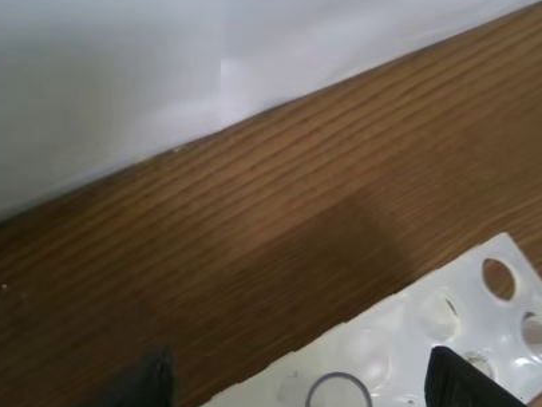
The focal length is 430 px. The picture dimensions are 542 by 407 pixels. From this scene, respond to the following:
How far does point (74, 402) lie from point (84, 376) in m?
0.012

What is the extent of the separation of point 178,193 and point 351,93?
0.461ft

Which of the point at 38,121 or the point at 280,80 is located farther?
the point at 280,80

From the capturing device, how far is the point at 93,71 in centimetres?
20.0

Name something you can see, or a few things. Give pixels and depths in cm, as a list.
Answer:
- rack (414,350): 14.9 cm
- white wall (80,78): 20.0 cm

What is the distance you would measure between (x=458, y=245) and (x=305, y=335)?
4.48 inches

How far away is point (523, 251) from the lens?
268 mm

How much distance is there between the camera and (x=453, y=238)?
268 mm

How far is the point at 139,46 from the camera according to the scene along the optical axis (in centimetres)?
20.1

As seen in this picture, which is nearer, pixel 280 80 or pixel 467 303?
pixel 467 303

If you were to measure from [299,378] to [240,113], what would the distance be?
0.182 meters

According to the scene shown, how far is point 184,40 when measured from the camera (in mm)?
212

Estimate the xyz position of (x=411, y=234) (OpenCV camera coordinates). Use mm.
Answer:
(88, 20, 266)

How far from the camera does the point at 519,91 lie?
1.056 ft

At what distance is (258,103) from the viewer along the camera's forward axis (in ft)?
0.931

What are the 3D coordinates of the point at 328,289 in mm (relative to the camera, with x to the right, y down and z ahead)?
(33, 49, 246)

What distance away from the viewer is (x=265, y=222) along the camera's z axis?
0.259 m

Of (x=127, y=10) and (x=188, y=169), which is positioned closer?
(x=127, y=10)
